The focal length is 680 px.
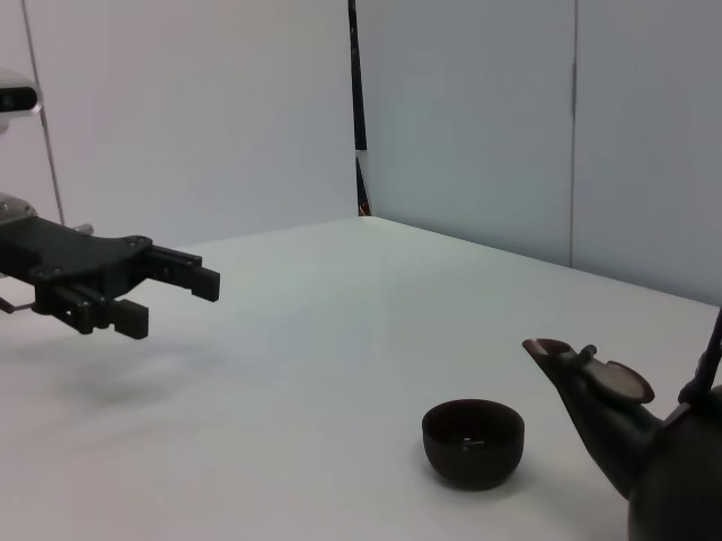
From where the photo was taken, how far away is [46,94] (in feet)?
2.436

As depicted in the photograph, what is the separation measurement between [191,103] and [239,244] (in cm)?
18.0

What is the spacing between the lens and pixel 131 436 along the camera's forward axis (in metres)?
0.408

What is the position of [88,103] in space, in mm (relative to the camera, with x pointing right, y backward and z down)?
(-311, -767, -188)

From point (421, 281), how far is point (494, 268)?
3.27 inches

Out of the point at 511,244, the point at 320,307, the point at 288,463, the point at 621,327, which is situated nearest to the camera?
the point at 288,463

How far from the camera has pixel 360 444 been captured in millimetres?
386

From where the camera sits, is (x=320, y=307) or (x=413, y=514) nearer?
(x=413, y=514)

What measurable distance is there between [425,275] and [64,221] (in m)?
0.417

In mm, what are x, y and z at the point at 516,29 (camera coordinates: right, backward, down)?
(151, -704, -248)

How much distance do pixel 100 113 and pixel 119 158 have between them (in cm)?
5.3

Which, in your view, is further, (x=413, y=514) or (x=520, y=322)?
(x=520, y=322)

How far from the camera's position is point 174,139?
82.8 centimetres

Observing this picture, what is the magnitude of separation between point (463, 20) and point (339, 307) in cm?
36.9

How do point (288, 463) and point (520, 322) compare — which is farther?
point (520, 322)

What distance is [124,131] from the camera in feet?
2.609

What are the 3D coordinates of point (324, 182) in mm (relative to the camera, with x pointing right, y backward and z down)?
(-62, -955, -126)

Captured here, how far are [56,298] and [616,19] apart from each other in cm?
50.6

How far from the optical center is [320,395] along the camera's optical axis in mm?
448

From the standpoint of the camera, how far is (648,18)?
0.579 metres

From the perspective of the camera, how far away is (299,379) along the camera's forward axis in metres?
0.473

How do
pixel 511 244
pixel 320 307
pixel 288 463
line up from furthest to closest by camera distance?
pixel 511 244
pixel 320 307
pixel 288 463

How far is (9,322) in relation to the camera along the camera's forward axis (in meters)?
0.620
